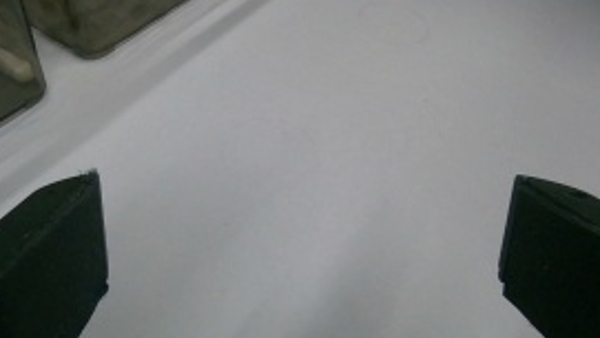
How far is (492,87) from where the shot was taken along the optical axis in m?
0.246

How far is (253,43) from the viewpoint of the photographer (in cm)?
23.8

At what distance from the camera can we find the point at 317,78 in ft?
0.750

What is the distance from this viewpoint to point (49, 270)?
0.235ft

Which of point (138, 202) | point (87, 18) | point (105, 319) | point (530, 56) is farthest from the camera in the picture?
point (530, 56)

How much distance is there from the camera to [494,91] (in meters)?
0.243

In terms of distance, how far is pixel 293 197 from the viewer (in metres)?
0.183

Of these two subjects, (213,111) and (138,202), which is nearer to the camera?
(138,202)

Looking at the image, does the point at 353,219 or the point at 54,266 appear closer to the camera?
the point at 54,266

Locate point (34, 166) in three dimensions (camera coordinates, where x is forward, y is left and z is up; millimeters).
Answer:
(171, 99, 1)

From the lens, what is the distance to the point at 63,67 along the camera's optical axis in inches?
8.12

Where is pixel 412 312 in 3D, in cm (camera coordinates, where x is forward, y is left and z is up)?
(16.2, -3.7, -4.7)

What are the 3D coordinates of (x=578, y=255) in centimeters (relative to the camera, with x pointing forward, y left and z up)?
(7.9, -4.4, -1.4)

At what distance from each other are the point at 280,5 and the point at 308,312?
0.173 metres

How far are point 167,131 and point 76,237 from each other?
4.57 inches

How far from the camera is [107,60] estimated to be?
21.3 centimetres

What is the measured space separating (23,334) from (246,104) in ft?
0.509

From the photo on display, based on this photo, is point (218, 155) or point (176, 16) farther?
point (176, 16)

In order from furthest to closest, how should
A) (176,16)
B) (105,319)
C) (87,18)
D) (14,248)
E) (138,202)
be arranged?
(176,16), (87,18), (138,202), (105,319), (14,248)

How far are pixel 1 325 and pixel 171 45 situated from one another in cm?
18.7

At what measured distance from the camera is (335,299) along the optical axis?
0.160m

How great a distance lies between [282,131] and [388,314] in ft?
0.280

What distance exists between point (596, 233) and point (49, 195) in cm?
9.0
